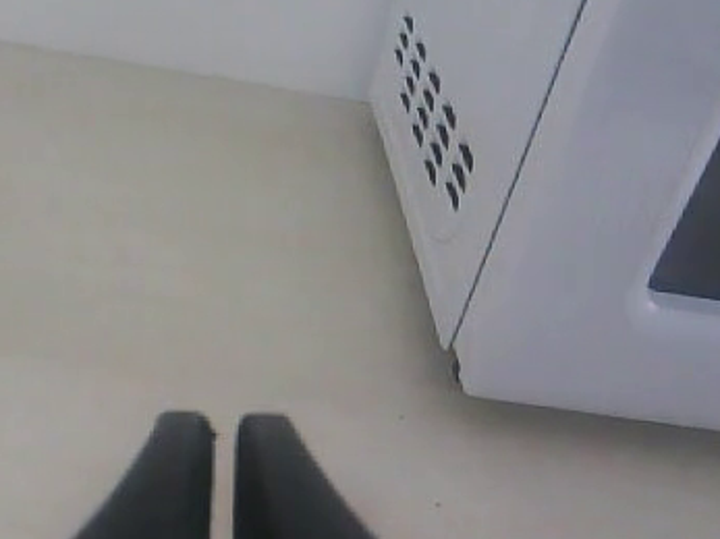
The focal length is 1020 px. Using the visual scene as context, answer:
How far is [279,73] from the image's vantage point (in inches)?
25.61

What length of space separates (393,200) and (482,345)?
0.192 m

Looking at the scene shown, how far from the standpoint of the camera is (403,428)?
42.3cm

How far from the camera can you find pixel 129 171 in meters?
0.537

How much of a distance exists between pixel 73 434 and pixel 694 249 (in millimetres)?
238

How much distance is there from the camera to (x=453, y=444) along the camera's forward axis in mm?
421

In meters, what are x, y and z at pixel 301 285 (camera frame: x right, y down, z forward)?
(-0.028, 0.007, 0.489)

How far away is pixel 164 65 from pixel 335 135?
0.391 ft

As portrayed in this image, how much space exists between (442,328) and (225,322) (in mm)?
95

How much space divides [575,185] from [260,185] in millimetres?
235

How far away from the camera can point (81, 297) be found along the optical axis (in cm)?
43.8

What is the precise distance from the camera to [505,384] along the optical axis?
406 mm

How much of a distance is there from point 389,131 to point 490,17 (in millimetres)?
148

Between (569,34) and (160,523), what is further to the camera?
(569,34)

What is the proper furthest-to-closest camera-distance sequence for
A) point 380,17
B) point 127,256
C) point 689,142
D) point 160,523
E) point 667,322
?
point 380,17
point 127,256
point 667,322
point 689,142
point 160,523

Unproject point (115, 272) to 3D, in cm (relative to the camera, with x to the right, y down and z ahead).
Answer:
(-11.2, 0.2, 45.9)

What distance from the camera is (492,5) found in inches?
17.57

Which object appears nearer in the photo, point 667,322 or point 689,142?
point 689,142

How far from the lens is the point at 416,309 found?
495 millimetres

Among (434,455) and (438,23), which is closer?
(434,455)

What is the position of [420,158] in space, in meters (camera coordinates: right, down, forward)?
(0.030, -0.056, 0.517)

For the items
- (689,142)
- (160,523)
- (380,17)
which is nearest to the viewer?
(160,523)

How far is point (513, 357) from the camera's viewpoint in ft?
1.303
